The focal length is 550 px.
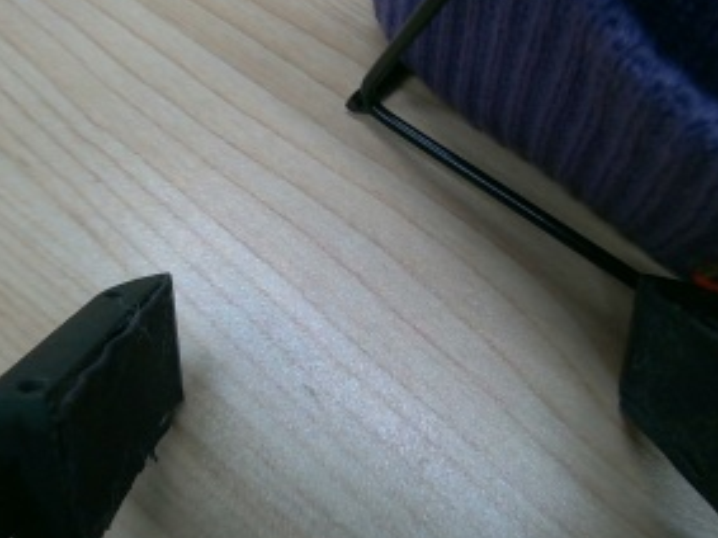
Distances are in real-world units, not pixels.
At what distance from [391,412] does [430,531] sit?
20 mm

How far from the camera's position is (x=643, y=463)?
9.5cm

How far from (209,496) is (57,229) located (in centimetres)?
6.6

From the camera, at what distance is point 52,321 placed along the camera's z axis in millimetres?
107

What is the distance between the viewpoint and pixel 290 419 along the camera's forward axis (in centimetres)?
9.8

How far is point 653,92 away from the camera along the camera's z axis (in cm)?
7.0

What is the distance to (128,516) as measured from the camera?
91 millimetres

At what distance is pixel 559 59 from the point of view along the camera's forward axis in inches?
3.29

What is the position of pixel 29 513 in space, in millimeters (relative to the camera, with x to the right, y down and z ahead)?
(-37, 28, 62)

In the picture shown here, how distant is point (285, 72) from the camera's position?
13.9cm

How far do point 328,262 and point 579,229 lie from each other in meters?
0.05

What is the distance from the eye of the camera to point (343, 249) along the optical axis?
0.376 ft

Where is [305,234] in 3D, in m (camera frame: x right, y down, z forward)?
(-0.011, -0.007, 0.117)

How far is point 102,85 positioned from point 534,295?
4.54 inches

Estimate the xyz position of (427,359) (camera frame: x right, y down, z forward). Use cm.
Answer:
(1.3, 1.7, 10.4)

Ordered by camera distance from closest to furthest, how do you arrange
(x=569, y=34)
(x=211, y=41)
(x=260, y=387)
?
(x=569, y=34)
(x=260, y=387)
(x=211, y=41)

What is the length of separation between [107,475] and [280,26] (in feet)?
0.40

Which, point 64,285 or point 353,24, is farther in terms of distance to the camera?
point 353,24

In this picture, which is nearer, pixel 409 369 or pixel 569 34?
pixel 569 34

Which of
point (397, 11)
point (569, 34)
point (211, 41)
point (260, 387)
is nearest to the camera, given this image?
point (569, 34)

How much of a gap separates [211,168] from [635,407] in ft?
0.32

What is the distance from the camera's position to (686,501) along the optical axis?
92mm

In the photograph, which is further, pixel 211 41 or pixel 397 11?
pixel 211 41
